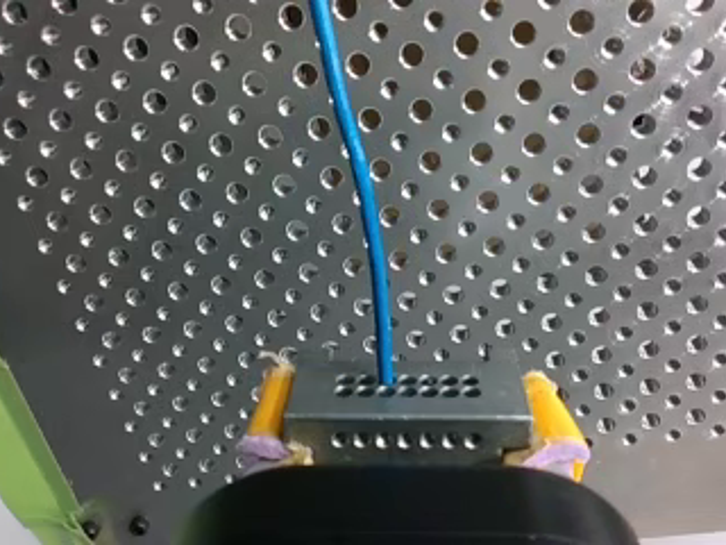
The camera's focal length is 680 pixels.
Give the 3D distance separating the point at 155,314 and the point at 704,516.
~28.6 centimeters

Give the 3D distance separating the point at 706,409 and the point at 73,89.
~30.2 centimeters

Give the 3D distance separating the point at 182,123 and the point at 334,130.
~6.0 centimeters

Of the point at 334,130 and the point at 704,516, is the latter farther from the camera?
Yes

